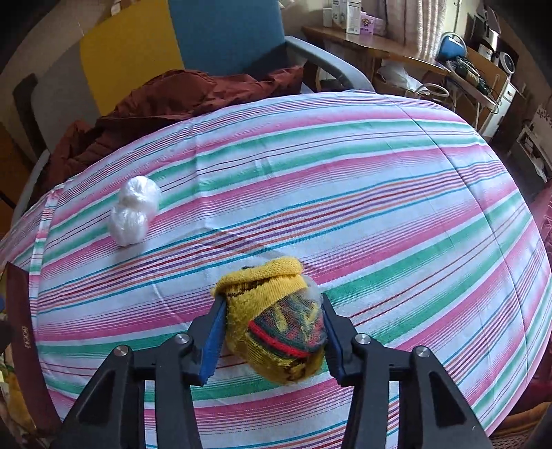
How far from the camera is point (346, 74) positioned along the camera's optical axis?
0.35 m

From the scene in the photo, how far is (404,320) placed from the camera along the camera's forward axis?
135mm

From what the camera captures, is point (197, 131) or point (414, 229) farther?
point (197, 131)

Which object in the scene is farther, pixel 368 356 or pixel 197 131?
pixel 197 131

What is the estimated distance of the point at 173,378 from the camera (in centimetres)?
5.5

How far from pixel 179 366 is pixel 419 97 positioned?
39.91 inches

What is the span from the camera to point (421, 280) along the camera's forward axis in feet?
0.48

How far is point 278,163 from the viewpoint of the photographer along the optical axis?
0.21m

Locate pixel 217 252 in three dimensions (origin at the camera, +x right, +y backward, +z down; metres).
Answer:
(-0.045, -0.173, 0.009)

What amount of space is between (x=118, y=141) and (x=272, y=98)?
1.034 feet

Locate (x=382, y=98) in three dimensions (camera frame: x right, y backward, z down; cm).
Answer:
(19.5, -27.1, -25.0)

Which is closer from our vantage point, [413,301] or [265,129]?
[413,301]

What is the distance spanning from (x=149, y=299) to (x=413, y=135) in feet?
1.24

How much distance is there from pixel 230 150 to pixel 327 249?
15.5 centimetres

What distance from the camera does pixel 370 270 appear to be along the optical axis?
0.512 ft

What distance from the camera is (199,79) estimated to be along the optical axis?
0.31 meters

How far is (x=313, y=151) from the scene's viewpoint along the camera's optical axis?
21.4 centimetres

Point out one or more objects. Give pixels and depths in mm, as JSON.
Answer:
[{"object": "counter", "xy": [380, 193], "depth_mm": 185}]
